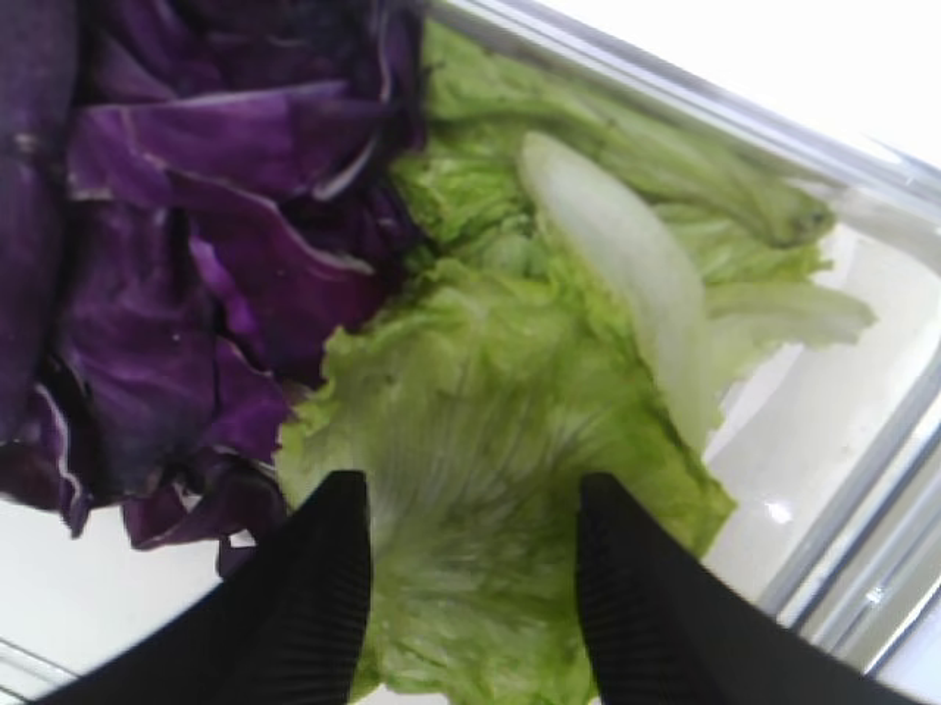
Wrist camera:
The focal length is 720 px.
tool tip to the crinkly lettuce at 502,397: 0.9 inches
